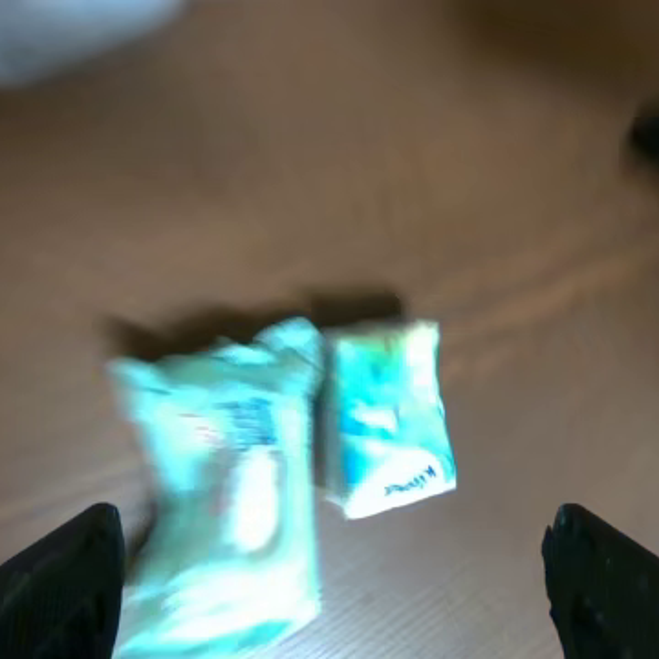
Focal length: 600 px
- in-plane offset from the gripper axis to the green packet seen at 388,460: Right: 2.4 cm, down: 7.6 cm
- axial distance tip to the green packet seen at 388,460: 11.6 cm
